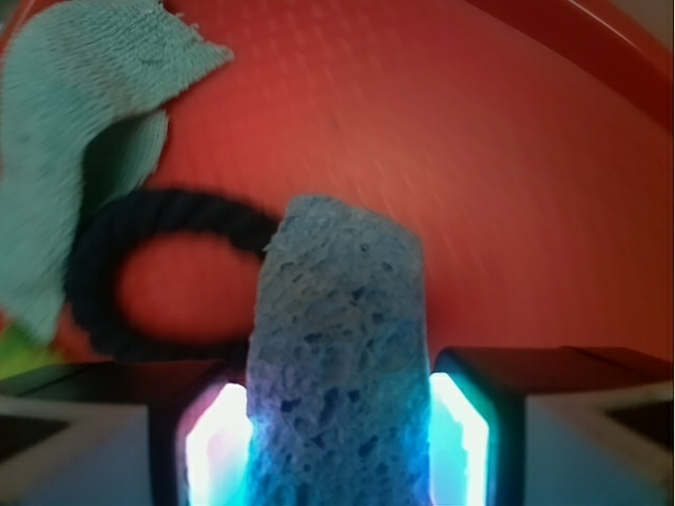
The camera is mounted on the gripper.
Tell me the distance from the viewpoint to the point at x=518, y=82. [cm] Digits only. 11.1
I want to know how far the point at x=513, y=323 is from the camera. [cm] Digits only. 12.0
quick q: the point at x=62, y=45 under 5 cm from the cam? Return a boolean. false
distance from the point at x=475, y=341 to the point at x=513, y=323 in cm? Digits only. 1.5
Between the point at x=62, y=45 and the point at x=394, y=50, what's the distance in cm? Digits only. 10.5
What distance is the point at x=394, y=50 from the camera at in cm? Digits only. 11.4
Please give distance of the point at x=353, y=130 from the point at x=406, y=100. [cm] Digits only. 2.0
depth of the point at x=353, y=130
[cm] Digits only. 11.8
